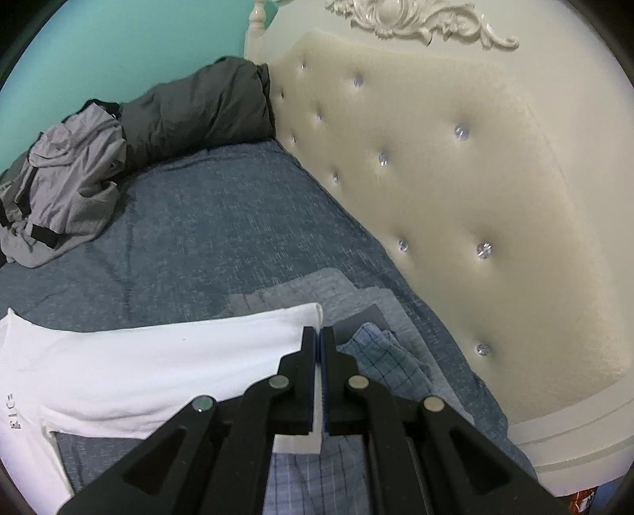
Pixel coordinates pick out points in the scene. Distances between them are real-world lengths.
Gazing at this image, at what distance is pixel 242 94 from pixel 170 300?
20.49 inches

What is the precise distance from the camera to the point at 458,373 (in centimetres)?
27.6

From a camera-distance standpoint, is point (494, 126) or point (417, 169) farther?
point (417, 169)

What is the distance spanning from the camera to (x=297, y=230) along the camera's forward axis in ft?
1.376

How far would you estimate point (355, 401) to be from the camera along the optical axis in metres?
0.070

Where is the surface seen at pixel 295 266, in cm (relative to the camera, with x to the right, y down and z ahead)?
(-3.1, -0.7, 37.3)

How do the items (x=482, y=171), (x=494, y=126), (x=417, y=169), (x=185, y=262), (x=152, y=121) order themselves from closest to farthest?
(x=494, y=126) < (x=482, y=171) < (x=417, y=169) < (x=185, y=262) < (x=152, y=121)

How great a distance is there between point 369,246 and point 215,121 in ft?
1.619

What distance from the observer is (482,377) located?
0.269m

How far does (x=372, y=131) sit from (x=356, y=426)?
37.9 cm

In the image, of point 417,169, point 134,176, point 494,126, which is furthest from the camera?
point 134,176

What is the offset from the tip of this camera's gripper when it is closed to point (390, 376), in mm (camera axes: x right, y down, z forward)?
(61, 52, 53)

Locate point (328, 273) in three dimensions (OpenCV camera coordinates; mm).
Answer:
(14, 3, 267)

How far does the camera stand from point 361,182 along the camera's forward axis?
15.51 inches

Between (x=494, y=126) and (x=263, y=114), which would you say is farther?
(x=263, y=114)

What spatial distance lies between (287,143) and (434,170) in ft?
1.441

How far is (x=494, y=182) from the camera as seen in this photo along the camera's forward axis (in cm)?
19.6

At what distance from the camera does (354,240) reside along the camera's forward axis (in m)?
0.414

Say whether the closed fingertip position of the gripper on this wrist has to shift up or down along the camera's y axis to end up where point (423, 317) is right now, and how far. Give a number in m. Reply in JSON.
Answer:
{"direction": "down", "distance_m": 0.032}

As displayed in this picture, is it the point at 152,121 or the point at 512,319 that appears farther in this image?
the point at 152,121

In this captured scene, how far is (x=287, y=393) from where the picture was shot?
72 mm

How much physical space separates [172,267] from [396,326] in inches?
13.56

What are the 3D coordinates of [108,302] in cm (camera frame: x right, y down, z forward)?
(-34.2, 5.2, 29.0)

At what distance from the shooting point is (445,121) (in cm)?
21.7

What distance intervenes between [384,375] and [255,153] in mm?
586

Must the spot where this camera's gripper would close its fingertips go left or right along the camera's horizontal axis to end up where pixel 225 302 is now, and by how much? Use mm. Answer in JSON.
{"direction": "left", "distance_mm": 129}

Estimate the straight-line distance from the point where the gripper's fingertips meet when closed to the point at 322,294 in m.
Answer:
0.126
